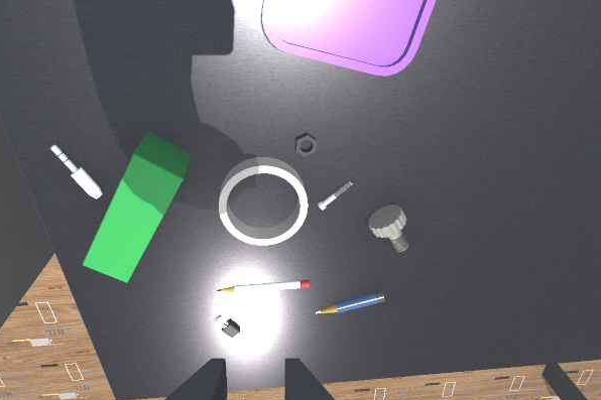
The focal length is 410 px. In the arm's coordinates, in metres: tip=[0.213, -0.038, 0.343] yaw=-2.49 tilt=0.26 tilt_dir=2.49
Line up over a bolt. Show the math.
Bolt: pixel (334, 195)
Spot straight below the gripper: (250, 140)
Offset right in the picture ≈ 0.086 m
Offset up in the picture ≈ -0.060 m
Picture right, in the arm's axes = (cos(yaw), sin(yaw)) = (cos(-2.49), sin(-2.49)) = (-0.795, -0.606)
Picture up, in the arm's axes = (-sin(yaw), cos(yaw)) = (0.606, -0.795)
Move = offset right × picture right + offset up × picture up = 0.086 × (-0.795, -0.606) + (-0.060) × (0.606, -0.795) = (-0.105, -0.004) m
New position = tip + move = (0.213, -0.038) + (-0.105, -0.004) = (0.108, -0.042) m
Distance to move = √((-0.105)² + (-0.004)²) = 0.105 m
Already lined up (within 0.02 m)? 0.105 ≥ 0.02, so no
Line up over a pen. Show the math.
Pen: pixel (267, 286)
Spot straight below the gripper: (250, 140)
Offset right in the picture ≈ 0.012 m
Offset up in the picture ≈ -0.179 m
Picture right, in the arm's axes = (cos(yaw), sin(yaw)) = (cos(-2.49), sin(-2.49)) = (-0.795, -0.606)
Picture up, in the arm's axes = (-sin(yaw), cos(yaw)) = (0.606, -0.795)
Move = offset right × picture right + offset up × picture up = 0.012 × (-0.795, -0.606) + (-0.179) × (0.606, -0.795) = (-0.118, 0.135) m
New position = tip + move = (0.213, -0.038) + (-0.118, 0.135) = (0.095, 0.097) m
Distance to move = √((-0.118)² + 0.135²) = 0.179 m
Already lined up (within 0.02 m)? 0.179 ≥ 0.02, so no
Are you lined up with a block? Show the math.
Block: pixel (137, 207)
Spot straight below the gripper: (250, 140)
Offset right in the picture ≈ -0.104 m
Offset up in the picture ≈ -0.038 m
Picture right, in the arm's axes = (cos(yaw), sin(yaw)) = (cos(-2.49), sin(-2.49)) = (-0.795, -0.606)
Picture up, in the arm's axes = (-sin(yaw), cos(yaw)) = (0.606, -0.795)
Move = offset right × picture right + offset up × picture up = -0.104 × (-0.795, -0.606) + (-0.038) × (0.606, -0.795) = (0.060, 0.093) m
New position = tip + move = (0.213, -0.038) + (0.060, 0.093) = (0.273, 0.055) m
Distance to move = √(0.060² + 0.093²) = 0.111 m
Lined up (within 0.02 m)? 0.111 ≥ 0.02, so no
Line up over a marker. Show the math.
Marker: pixel (354, 302)
Spot straight below the gripper: (250, 140)
Offset right in the picture ≈ 0.119 m
Offset up in the picture ≈ -0.208 m
Picture right, in the arm's axes = (cos(yaw), sin(yaw)) = (cos(-2.49), sin(-2.49)) = (-0.795, -0.606)
Picture up, in the arm's axes = (-sin(yaw), cos(yaw)) = (0.606, -0.795)
Move = offset right × picture right + offset up × picture up = 0.119 × (-0.795, -0.606) + (-0.208) × (0.606, -0.795) = (-0.221, 0.093) m
New position = tip + move = (0.213, -0.038) + (-0.221, 0.093) = (-0.008, 0.055) m
Distance to move = √((-0.221)² + 0.093²) = 0.240 m
Already lined up (within 0.02 m)? 0.240 ≥ 0.02, so no
